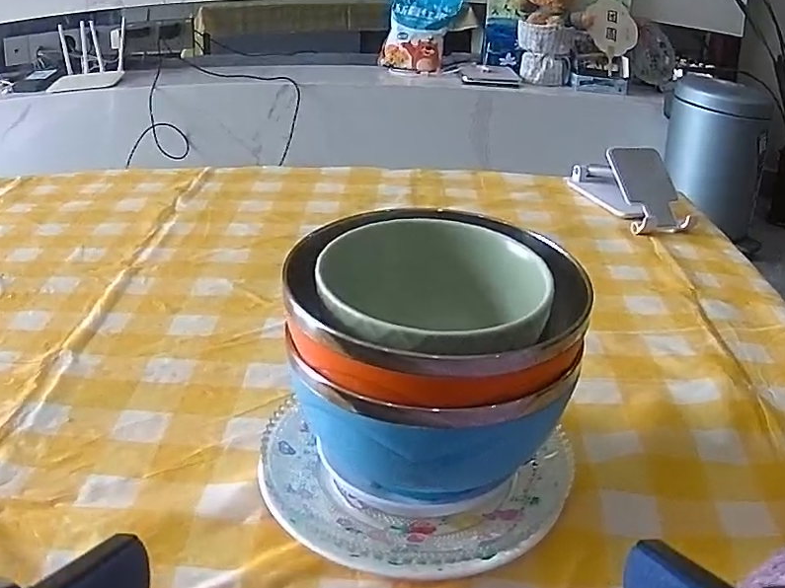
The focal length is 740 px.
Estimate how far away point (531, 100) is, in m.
1.64
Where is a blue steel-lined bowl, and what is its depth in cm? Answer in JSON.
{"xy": [398, 453], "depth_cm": 27.3}
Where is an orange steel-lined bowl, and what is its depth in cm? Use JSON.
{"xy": [370, 382], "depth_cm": 26.0}
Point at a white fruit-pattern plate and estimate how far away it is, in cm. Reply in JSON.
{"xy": [376, 542], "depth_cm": 29.8}
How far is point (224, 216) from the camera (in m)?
0.63
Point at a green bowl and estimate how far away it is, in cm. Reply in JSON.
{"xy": [403, 284], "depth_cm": 32.0}
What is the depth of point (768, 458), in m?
0.37
